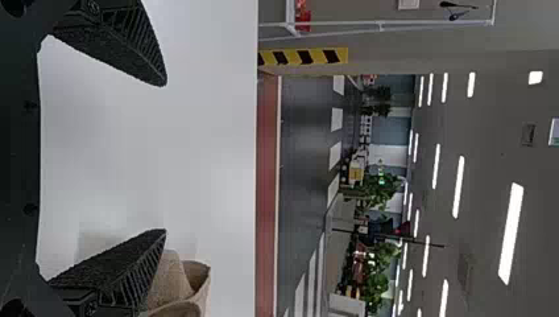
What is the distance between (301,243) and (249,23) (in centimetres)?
434.4

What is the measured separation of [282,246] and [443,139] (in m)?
6.061

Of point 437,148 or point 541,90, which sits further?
point 437,148

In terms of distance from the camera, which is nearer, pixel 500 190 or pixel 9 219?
pixel 9 219

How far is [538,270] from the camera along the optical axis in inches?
114.35

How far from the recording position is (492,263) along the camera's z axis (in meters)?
3.975

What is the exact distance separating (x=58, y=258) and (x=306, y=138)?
13.897ft

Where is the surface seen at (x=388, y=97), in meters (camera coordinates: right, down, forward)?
(5.071, -2.806, 13.295)

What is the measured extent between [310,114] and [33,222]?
455.2cm

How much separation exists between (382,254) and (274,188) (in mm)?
10385

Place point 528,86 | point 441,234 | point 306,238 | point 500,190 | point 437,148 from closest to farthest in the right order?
point 528,86 < point 500,190 < point 306,238 < point 441,234 < point 437,148

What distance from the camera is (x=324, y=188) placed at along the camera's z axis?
20.941 ft

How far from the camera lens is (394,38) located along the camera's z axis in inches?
72.92

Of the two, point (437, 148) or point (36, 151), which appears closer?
point (36, 151)

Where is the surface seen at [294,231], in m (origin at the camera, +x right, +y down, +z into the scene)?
(0.215, 1.064, 4.081)

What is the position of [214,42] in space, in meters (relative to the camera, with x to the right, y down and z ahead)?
(-0.095, -0.165, 0.412)

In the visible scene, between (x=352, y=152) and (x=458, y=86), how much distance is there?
480.7 cm

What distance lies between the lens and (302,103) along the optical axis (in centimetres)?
404.5

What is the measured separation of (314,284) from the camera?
18.753 feet

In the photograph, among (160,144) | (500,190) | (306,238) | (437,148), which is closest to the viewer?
(160,144)

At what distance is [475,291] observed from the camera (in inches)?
175.98

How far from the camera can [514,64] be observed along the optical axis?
6.465 feet

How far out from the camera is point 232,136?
19.17 inches
